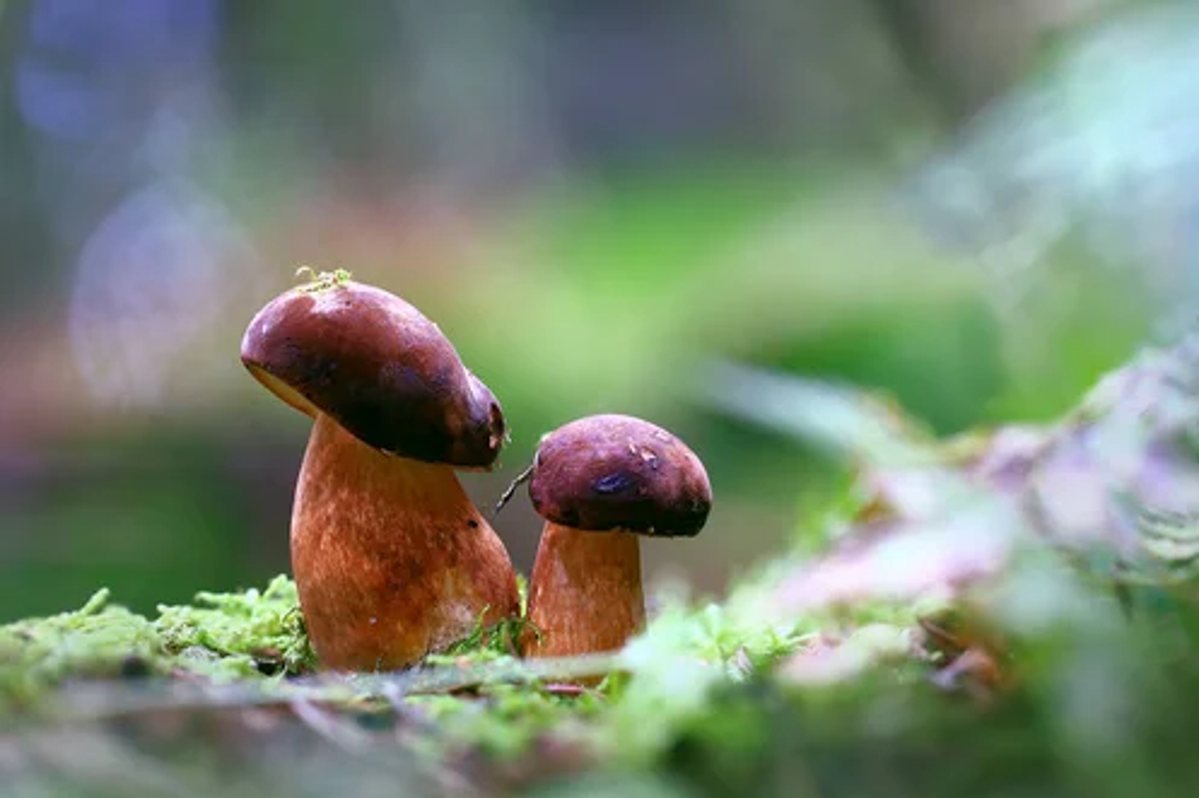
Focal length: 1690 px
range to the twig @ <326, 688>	33 cm
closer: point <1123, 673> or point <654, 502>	point <1123, 673>
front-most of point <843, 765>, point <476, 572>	point <843, 765>
